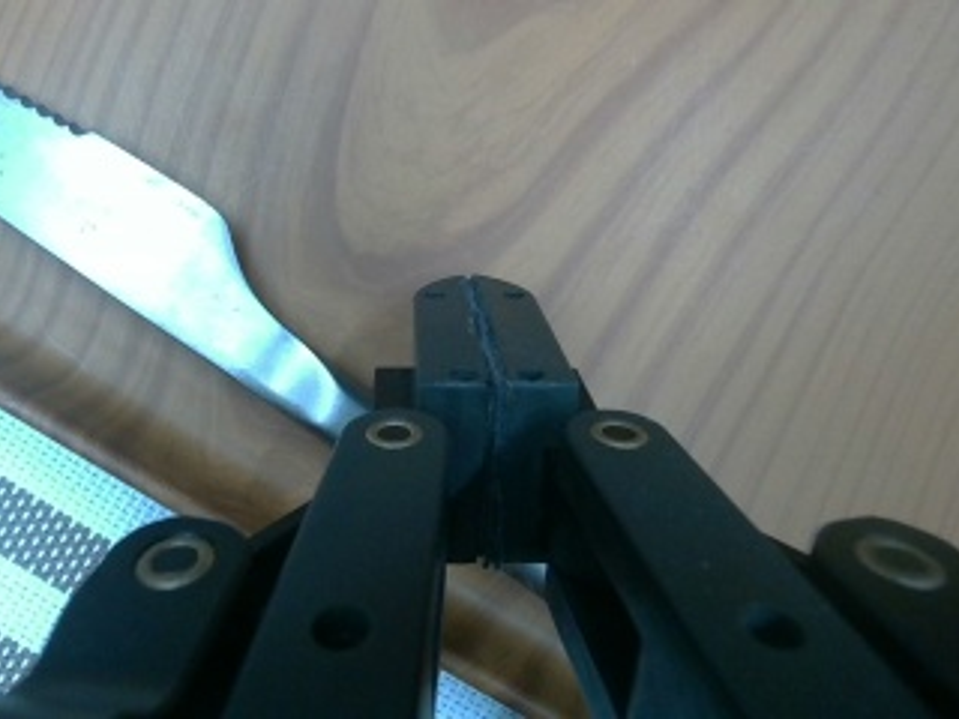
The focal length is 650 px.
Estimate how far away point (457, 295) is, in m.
0.107
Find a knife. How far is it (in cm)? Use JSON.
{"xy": [109, 226], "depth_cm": 10.8}
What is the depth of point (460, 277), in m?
0.113
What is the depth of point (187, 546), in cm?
6.3
